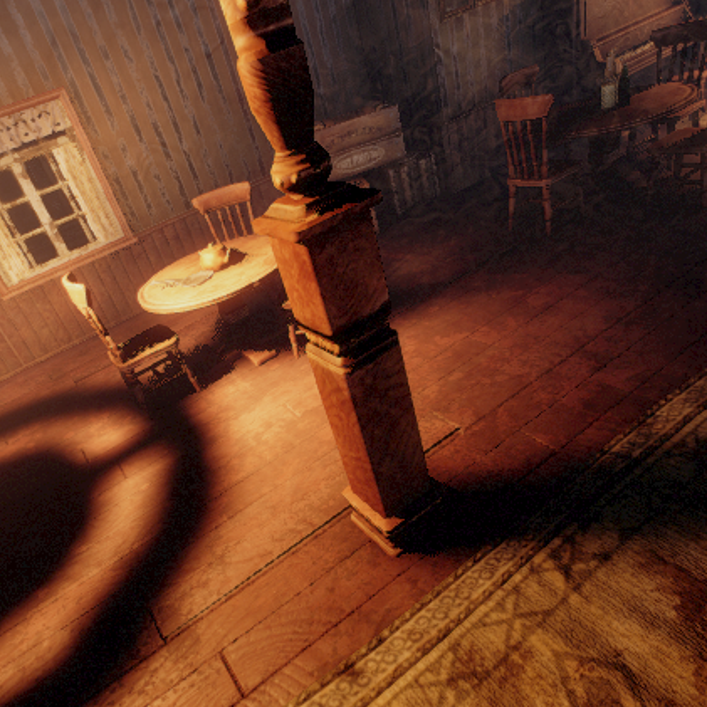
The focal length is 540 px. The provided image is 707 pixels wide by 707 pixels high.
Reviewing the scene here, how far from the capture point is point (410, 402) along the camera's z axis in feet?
7.76

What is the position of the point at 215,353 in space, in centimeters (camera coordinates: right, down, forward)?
(-125, 1, 474)

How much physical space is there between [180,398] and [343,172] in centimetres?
365

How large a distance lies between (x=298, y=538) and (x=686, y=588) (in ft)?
5.54

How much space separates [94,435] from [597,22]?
7.37m

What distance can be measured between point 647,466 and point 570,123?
3817 mm

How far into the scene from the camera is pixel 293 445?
350 centimetres

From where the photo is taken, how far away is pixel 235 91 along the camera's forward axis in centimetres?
652

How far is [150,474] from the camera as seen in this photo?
3589 millimetres

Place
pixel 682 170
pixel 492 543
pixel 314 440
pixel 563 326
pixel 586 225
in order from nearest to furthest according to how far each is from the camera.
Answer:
pixel 492 543 < pixel 314 440 < pixel 563 326 < pixel 586 225 < pixel 682 170

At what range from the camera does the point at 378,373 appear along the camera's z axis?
2206 mm

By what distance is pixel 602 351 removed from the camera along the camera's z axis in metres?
3.62

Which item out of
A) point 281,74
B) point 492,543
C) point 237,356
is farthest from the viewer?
point 237,356

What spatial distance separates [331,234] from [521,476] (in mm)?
1713

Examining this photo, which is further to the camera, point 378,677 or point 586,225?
point 586,225

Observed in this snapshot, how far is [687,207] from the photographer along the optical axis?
515 centimetres

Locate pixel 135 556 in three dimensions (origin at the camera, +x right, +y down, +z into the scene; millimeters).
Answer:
(-1278, 1189, 2941)

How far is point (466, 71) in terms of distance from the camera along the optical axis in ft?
22.5

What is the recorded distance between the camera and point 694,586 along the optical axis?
214 centimetres

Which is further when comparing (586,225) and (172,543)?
(586,225)

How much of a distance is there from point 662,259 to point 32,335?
20.2ft

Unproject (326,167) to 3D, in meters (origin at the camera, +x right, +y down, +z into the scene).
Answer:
(-0.10, -0.62, 1.87)

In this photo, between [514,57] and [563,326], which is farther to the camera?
[514,57]
